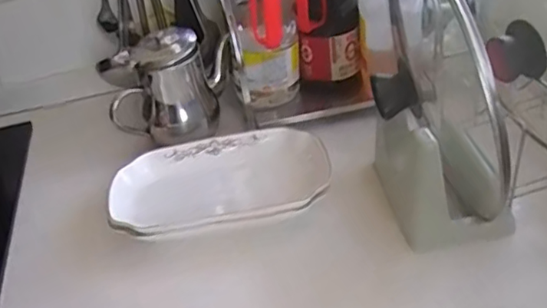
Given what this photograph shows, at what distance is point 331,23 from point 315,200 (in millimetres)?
277

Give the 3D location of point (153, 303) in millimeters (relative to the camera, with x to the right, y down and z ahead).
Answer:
(-132, 165, 662)

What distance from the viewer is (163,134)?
0.879 meters

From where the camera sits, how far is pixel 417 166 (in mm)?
656

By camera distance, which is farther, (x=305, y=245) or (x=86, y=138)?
(x=86, y=138)

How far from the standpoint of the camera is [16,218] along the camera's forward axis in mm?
801

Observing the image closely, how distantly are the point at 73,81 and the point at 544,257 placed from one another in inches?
30.95

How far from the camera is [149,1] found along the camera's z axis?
2.933 ft

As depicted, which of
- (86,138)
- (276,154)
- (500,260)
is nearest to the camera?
(500,260)

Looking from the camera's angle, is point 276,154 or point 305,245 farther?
point 276,154

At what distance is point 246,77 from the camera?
0.845 meters

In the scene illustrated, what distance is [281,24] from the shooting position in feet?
2.750

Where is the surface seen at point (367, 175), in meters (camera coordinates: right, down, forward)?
(0.120, 0.028, 0.763)

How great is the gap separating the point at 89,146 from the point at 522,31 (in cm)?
61.1

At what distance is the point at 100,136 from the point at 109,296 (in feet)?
0.950

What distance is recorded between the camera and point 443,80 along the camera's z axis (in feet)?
2.670

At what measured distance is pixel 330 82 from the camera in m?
0.910

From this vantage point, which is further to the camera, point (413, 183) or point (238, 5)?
point (238, 5)

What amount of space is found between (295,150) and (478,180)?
0.807ft

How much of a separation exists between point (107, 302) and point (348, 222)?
0.961ft

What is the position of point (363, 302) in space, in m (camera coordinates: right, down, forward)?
(0.096, 0.159, 0.639)

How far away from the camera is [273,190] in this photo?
800 mm

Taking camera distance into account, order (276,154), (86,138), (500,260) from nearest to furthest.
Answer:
(500,260) < (276,154) < (86,138)
